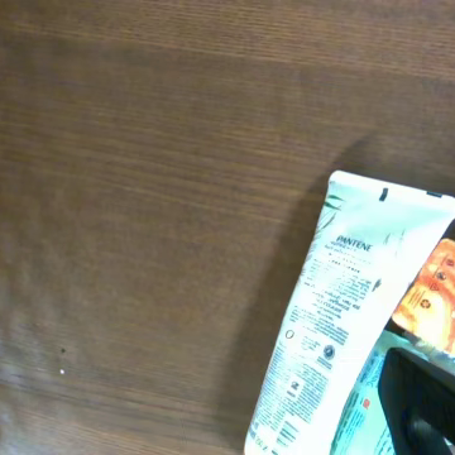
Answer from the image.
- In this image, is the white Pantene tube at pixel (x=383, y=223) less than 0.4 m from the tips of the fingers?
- Yes
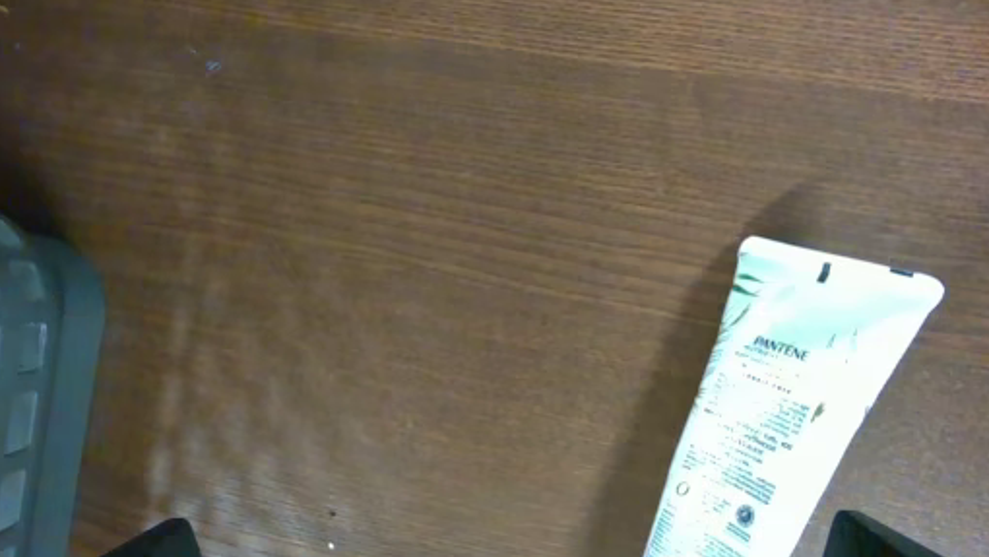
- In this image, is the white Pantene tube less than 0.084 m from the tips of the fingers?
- No
